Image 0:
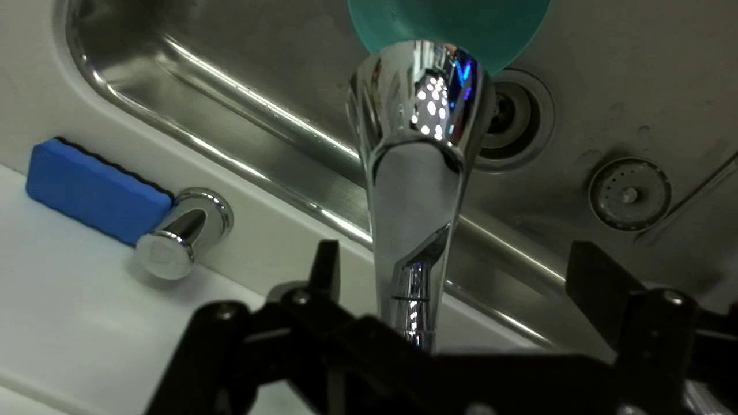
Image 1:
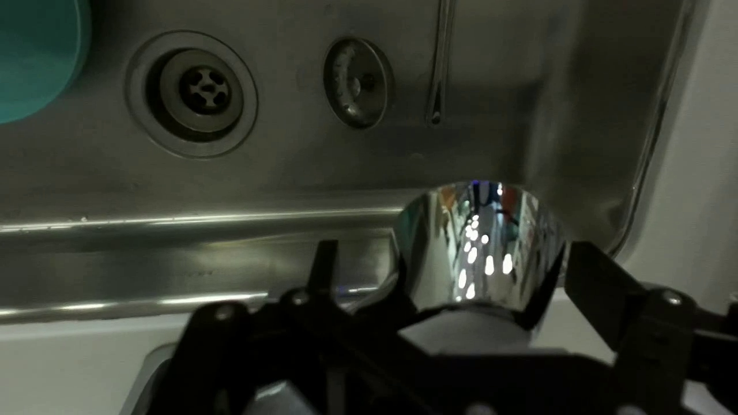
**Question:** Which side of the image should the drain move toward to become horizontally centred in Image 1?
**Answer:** Right.

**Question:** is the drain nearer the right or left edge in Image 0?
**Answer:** Right.

